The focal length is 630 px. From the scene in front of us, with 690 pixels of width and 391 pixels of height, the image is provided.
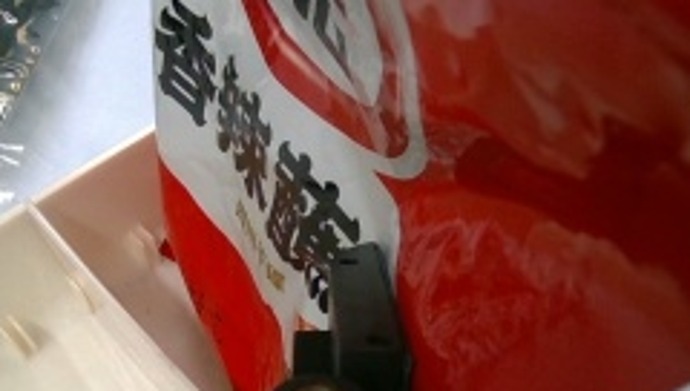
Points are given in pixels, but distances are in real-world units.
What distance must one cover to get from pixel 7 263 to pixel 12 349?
0.033 m

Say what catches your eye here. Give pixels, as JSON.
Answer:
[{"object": "pouch", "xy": [527, 153]}]

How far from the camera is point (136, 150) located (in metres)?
0.195

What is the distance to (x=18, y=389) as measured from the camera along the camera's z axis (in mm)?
189

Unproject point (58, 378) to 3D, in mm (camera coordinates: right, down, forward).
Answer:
(-92, 58, 193)

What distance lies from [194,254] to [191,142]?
0.105 ft

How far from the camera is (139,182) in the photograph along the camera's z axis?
202 millimetres

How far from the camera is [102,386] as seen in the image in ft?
0.632

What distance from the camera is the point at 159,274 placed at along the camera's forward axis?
0.218 metres

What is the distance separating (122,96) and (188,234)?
12.9 cm

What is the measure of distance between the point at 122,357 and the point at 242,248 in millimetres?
85

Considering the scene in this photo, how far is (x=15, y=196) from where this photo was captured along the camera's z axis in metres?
0.238

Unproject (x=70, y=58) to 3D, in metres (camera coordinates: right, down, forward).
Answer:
(-0.125, -0.062, 0.288)

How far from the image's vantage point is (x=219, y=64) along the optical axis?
12.8 cm

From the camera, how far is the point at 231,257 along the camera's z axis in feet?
0.500
